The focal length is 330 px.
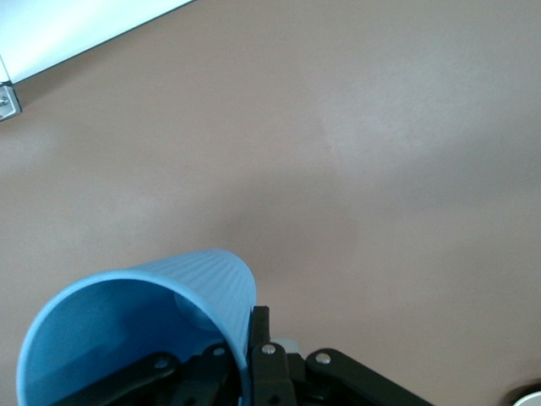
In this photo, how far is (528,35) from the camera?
365 mm

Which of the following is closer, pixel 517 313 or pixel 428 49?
pixel 428 49

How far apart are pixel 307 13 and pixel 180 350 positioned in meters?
0.39

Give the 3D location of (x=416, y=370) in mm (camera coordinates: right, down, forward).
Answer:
(195, 227, 441)

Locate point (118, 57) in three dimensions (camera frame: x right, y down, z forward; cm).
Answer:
(-21.1, -20.1, 44.4)

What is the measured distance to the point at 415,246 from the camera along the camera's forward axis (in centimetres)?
41.8

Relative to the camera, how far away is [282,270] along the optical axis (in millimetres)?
451

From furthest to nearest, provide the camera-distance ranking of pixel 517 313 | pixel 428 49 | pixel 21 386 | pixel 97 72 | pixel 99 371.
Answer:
1. pixel 97 72
2. pixel 517 313
3. pixel 428 49
4. pixel 99 371
5. pixel 21 386

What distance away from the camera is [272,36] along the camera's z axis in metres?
0.41

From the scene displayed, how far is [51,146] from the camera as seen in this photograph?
476 millimetres

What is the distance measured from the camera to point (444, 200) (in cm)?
40.4

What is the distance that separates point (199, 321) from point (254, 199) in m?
0.25

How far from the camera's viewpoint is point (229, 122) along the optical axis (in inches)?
17.05

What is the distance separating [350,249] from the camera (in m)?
0.43

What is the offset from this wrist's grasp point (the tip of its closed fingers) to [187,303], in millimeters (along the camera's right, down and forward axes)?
(-44, 4, 46)

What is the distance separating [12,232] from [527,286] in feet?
2.41

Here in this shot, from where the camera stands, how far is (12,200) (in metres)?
0.50

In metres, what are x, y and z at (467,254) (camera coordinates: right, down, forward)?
(0.246, 0.063, 0.409)

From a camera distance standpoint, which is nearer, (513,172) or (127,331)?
(127,331)

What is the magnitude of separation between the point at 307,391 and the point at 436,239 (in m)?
0.36

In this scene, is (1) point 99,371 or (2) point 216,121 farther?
(2) point 216,121

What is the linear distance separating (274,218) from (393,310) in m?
0.20

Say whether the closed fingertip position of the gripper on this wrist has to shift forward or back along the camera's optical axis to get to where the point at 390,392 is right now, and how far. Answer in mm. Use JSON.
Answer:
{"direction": "back", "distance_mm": 72}

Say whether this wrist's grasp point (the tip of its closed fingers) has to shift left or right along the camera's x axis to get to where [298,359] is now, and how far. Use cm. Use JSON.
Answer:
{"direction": "right", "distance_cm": 2.0}

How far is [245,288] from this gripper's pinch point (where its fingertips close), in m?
0.06

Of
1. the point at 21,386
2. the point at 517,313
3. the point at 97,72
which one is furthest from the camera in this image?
the point at 97,72

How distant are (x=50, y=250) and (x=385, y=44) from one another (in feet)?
1.84
